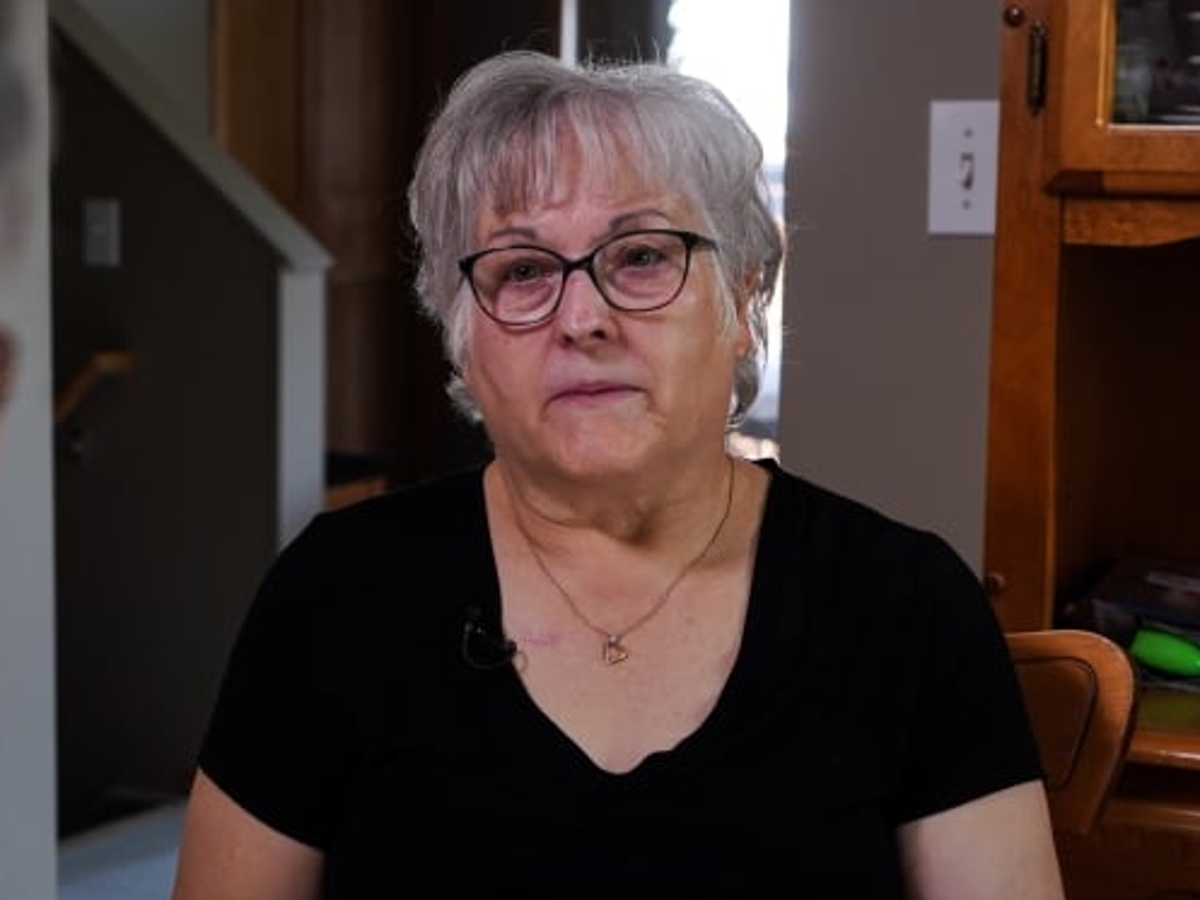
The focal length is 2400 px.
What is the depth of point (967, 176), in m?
2.811
